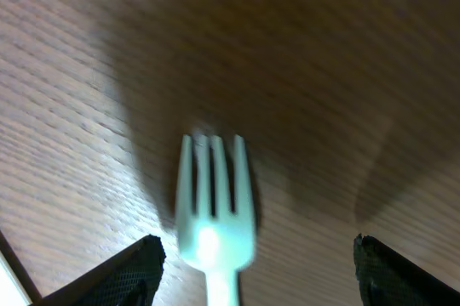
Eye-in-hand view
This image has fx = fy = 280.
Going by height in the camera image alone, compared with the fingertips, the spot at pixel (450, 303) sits lower.
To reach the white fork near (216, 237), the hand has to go left.
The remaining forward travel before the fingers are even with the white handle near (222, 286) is 1.0 centimeters.
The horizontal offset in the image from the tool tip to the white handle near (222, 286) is 1.3 centimeters left.
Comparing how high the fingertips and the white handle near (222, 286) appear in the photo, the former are higher.
